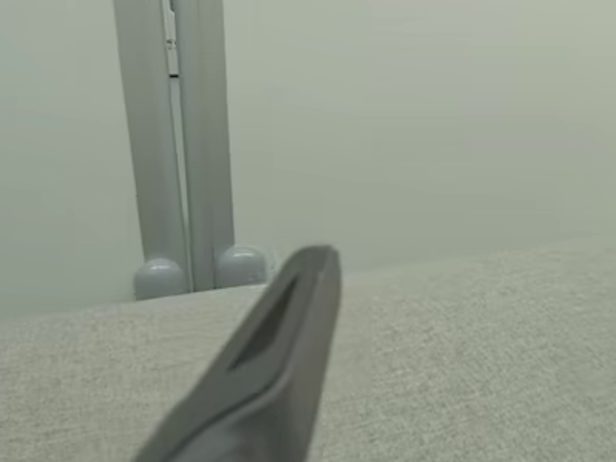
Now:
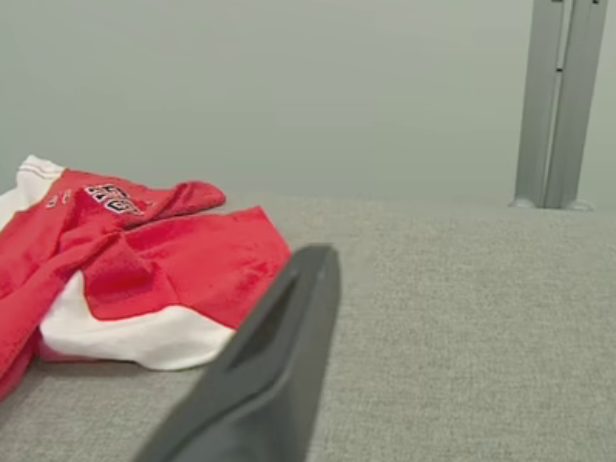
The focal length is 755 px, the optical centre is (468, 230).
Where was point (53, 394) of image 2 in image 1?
out of view
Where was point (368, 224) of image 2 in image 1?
out of view
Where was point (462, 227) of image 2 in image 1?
out of view
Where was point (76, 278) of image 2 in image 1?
out of view
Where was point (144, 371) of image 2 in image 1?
out of view
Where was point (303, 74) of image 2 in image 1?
out of view
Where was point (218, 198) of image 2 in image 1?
out of view
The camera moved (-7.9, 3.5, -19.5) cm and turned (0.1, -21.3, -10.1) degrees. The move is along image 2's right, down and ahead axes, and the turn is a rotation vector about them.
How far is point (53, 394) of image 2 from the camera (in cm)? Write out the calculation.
In image 1: out of view, so can't triangulate
Estimated depth ≈ 32.2 cm
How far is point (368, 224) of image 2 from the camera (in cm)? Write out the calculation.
In image 1: out of view, so can't triangulate
Estimated depth ≈ 49.2 cm
